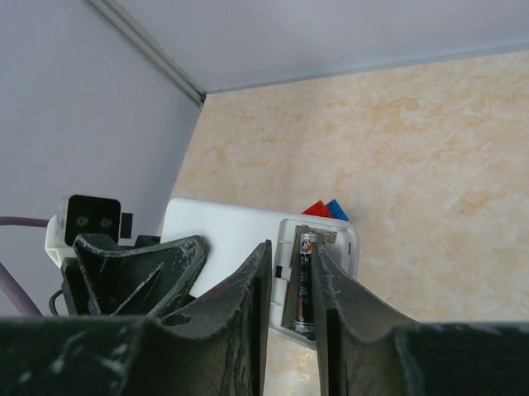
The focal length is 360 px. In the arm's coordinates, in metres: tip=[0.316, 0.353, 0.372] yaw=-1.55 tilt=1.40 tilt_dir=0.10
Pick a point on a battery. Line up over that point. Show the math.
Battery: at (304, 325)
Going straight down, the gripper lands at: (294, 251)
Gap right in the image ≈ 0.000 m
Gap up in the image ≈ -0.028 m
Image right, in the arm's axes = (cos(yaw), sin(yaw)) = (cos(-1.55), sin(-1.55)) = (0.021, -1.000)
Image up, in the arm's axes = (-sin(yaw), cos(yaw)) = (1.000, 0.021)
Move = gap right × image right + gap up × image up = 0.000 × (0.021, -1.000) + (-0.028) × (1.000, 0.021) = (-0.028, -0.001) m
New position = tip + move = (0.316, 0.353) + (-0.028, -0.001) = (0.288, 0.352) m
Distance to move = √((-0.028)² + (-0.001)²) = 0.028 m
Lined up before the move (within 0.02 m)? 0.028 ≥ 0.02, so no
